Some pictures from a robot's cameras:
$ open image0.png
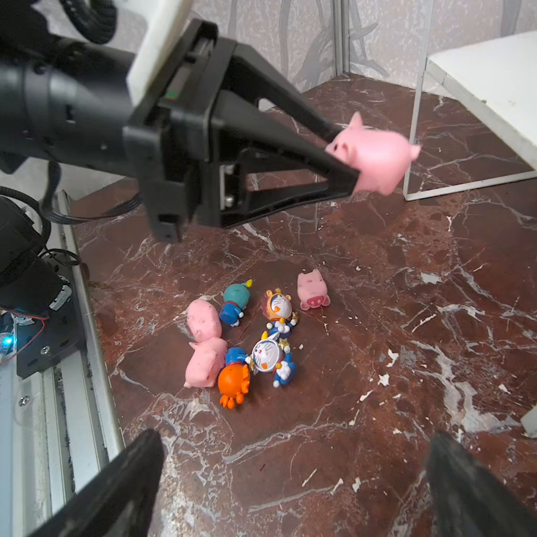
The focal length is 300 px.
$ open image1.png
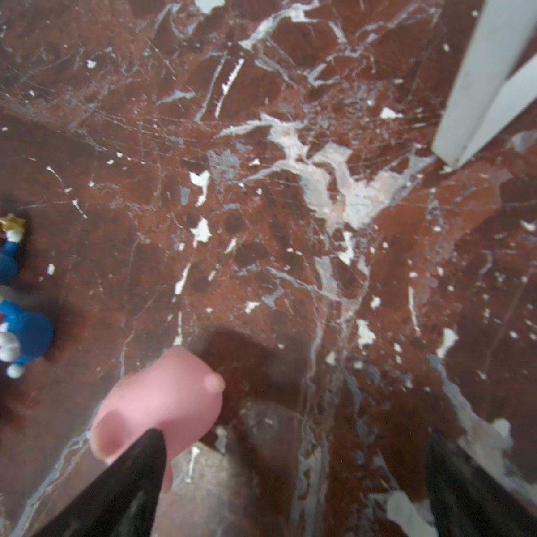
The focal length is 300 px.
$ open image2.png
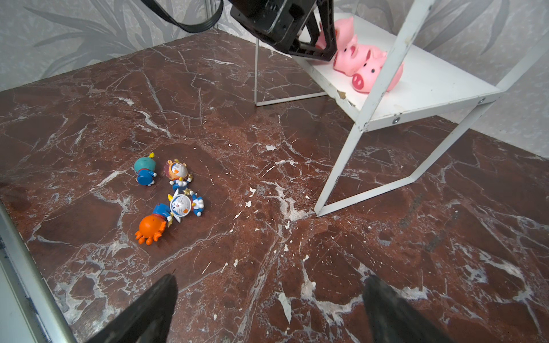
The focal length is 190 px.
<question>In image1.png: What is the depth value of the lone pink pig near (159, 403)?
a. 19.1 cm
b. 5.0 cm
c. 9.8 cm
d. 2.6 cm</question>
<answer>c</answer>
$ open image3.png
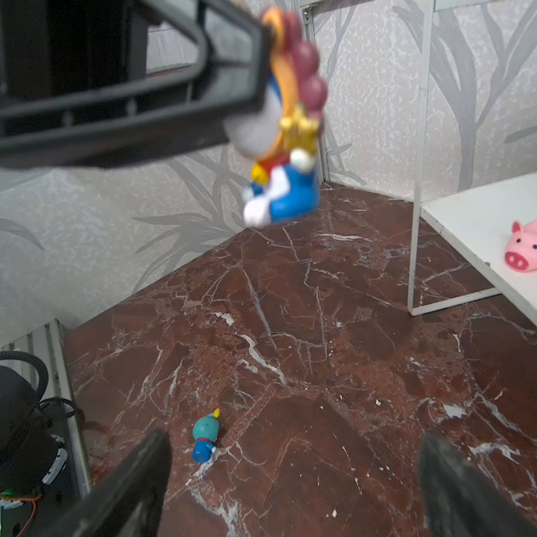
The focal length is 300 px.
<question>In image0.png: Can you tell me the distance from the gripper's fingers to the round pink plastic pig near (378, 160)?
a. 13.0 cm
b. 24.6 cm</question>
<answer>a</answer>
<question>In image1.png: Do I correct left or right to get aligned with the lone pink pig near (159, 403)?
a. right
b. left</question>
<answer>b</answer>
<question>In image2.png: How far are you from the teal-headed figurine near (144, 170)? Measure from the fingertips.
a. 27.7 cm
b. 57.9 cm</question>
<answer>a</answer>
